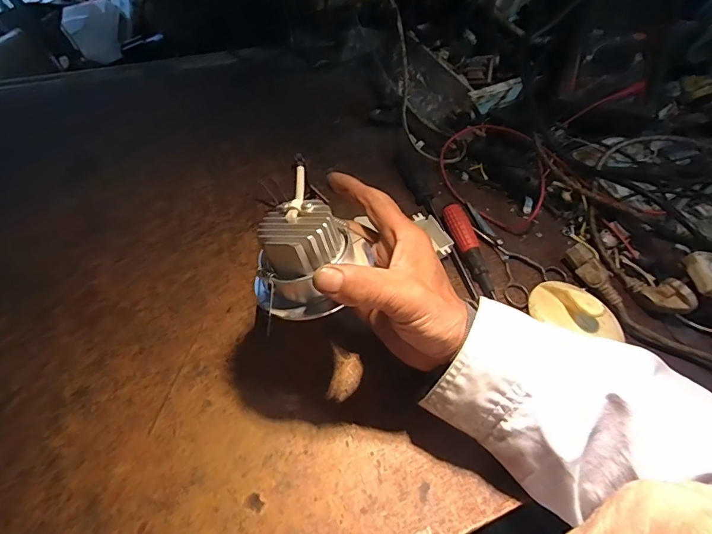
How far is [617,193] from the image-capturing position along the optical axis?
474mm

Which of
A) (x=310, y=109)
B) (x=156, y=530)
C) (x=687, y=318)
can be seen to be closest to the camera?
(x=156, y=530)

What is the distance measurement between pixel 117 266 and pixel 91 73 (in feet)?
1.049

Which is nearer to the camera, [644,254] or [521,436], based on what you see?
[521,436]

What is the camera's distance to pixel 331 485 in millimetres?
309

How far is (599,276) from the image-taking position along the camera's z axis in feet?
1.371

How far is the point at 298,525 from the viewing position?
29.3 centimetres

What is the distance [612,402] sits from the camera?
0.932ft

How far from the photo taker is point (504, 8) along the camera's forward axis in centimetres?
55.2

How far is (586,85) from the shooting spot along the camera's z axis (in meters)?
0.519

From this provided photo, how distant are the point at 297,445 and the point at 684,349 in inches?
13.86

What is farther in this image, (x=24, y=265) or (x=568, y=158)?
(x=568, y=158)

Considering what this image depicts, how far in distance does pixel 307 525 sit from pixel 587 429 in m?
0.196

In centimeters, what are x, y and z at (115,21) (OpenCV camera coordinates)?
(-88.9, -91.1, 160.4)

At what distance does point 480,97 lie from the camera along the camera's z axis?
53.2cm

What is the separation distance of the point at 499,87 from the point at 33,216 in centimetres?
52.8

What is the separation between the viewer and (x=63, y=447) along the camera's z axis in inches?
11.88

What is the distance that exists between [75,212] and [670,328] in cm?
57.8

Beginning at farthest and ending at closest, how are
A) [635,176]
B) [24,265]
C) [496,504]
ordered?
[635,176] → [24,265] → [496,504]

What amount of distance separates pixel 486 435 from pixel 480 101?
403 millimetres

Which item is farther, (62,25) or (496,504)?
(62,25)

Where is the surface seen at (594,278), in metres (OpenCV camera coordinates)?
(0.231, 0.011, 0.420)

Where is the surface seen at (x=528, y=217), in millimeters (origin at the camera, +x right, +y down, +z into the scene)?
(187, -54, 468)
